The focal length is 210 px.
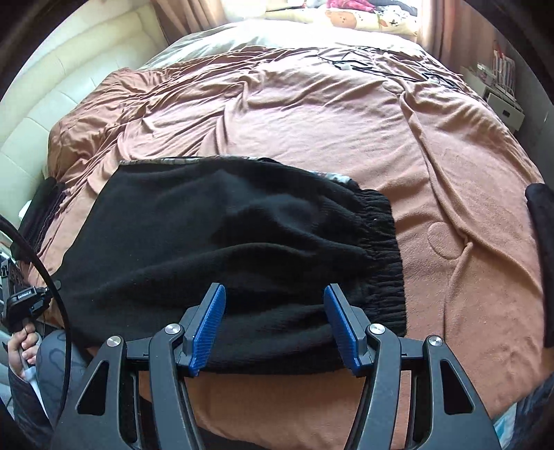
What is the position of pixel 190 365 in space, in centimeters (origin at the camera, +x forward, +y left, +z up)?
(6.4, 2.9, -4.4)

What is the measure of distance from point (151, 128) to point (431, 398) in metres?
0.595

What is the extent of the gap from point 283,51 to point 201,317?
28.86 inches

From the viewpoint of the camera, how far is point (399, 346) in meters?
0.066

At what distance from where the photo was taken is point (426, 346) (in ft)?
0.213

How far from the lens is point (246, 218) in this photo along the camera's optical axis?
0.208 meters

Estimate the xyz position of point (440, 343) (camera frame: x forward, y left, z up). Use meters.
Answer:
(0.063, -0.065, -0.042)

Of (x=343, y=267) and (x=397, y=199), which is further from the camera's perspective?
(x=397, y=199)

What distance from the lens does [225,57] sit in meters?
0.546

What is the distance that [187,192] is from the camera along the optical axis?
0.832 feet

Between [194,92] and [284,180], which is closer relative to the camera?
[284,180]

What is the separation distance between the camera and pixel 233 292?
18.7 cm

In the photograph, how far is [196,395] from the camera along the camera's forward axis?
0.191 metres

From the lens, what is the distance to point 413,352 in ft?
0.218

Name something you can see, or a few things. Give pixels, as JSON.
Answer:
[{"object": "cable", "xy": [62, 308]}, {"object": "brown blanket", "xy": [346, 114]}, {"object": "cream headboard", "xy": [69, 80]}, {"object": "ribbed waistband", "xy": [384, 249]}]

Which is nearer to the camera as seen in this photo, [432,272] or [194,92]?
[432,272]

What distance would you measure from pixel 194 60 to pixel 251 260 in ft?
2.704

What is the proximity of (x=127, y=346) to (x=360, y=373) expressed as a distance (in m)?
0.090
